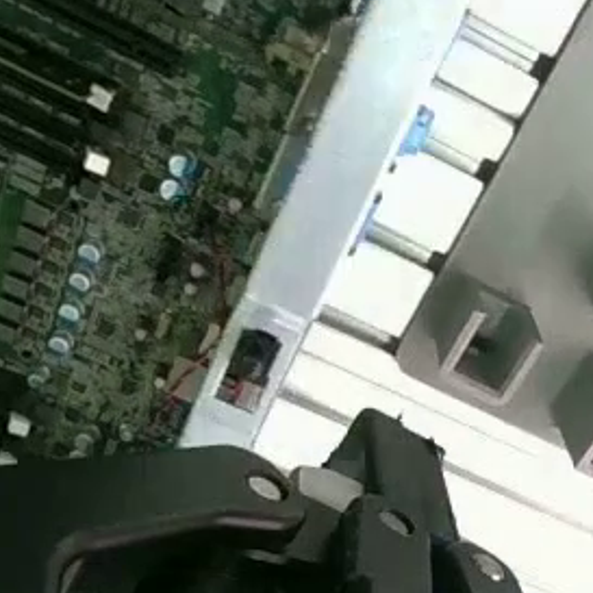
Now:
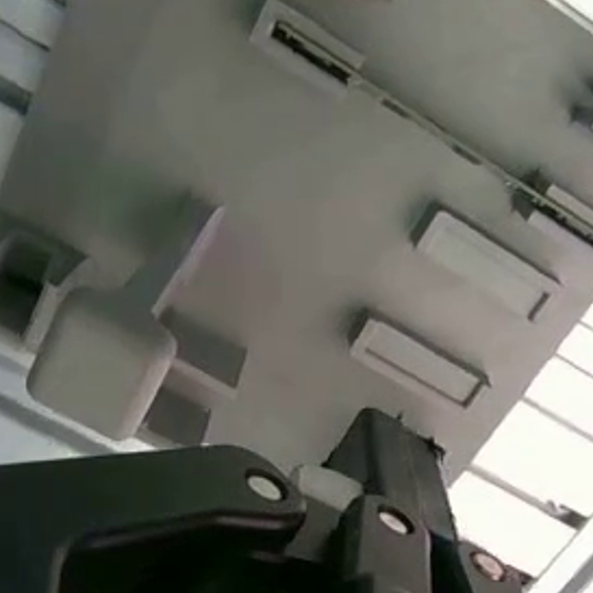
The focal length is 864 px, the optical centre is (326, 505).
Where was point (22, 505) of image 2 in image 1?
on the gripper
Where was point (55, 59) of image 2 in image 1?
[522, 129]
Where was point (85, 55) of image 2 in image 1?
[559, 124]
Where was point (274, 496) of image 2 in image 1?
on the gripper
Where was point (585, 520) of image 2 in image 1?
out of view
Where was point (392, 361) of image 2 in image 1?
out of view
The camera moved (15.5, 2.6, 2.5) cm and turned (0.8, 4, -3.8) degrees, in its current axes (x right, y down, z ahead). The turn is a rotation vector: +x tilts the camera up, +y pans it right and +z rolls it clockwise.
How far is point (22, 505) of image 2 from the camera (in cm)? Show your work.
In image 1: it moves with the camera, so can't triangulate
Depth ≈ 9.1 cm
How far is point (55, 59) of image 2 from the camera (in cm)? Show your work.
In image 1: (522, 129)
Lens distortion: too large to triangulate
Depth ≈ 29.5 cm
